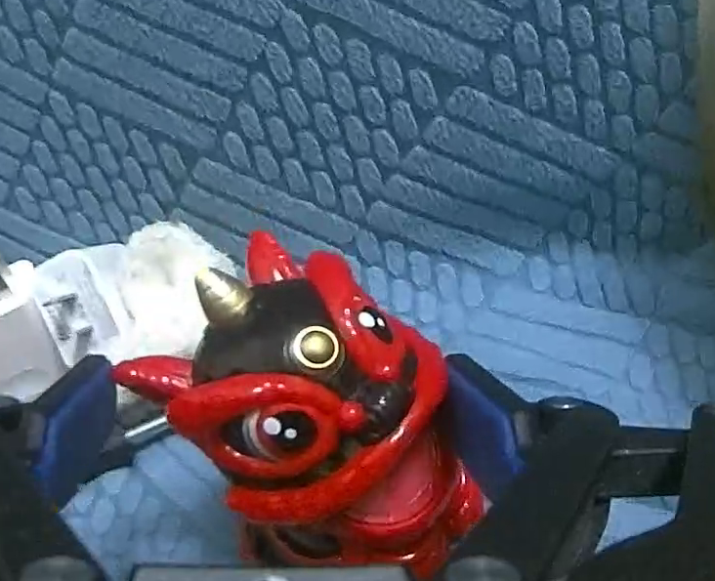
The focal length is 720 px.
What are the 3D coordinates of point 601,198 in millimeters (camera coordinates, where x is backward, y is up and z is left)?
(-244, 30, -86)

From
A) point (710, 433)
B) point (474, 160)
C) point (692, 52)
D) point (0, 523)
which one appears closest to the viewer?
point (0, 523)

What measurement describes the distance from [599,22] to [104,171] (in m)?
0.18

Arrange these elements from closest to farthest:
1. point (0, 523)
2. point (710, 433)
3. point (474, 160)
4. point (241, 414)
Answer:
point (0, 523) < point (710, 433) < point (241, 414) < point (474, 160)

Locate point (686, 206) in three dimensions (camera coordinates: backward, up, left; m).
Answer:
(-0.240, 0.027, -0.118)

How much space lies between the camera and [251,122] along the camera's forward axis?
23.9 cm

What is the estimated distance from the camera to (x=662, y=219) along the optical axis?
0.24 m

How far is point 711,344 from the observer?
218 millimetres

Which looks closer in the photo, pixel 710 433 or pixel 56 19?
pixel 710 433

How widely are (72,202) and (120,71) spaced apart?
63mm

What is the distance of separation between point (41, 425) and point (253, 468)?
0.04 m

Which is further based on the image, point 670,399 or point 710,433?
point 670,399

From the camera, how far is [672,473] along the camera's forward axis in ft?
0.30

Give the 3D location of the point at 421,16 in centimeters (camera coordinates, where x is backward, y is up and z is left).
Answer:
(-21.0, 8.3, -2.1)

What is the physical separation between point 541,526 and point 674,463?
0.03 metres

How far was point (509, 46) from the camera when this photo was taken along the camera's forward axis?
21.2 cm

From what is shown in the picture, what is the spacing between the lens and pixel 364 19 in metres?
0.21

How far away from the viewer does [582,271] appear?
254 mm

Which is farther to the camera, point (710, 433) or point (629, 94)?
point (629, 94)

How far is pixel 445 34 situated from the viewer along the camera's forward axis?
0.21 meters

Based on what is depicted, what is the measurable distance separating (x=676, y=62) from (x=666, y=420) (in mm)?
110

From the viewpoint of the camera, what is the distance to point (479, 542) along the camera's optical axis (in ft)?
0.22

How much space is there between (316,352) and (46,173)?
0.597ft
